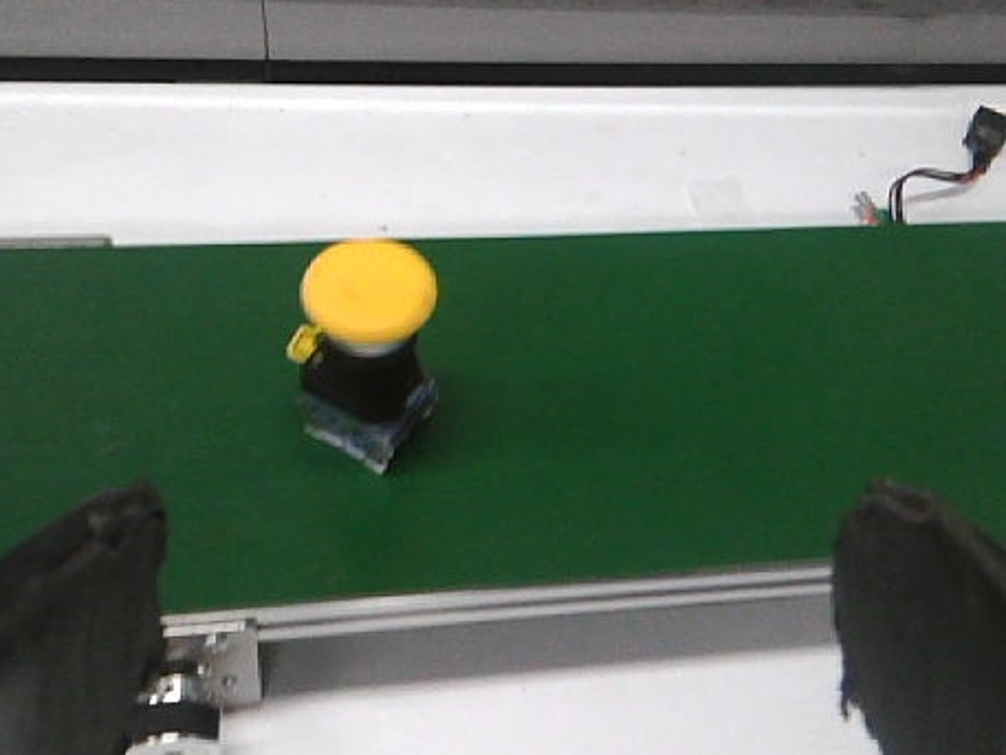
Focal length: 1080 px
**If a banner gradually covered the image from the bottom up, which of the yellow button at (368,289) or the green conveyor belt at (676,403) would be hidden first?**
the green conveyor belt

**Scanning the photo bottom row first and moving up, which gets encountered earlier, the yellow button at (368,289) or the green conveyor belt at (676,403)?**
the green conveyor belt

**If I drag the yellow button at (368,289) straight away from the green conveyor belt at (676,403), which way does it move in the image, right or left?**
left

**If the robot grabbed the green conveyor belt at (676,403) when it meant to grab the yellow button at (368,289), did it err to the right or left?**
right

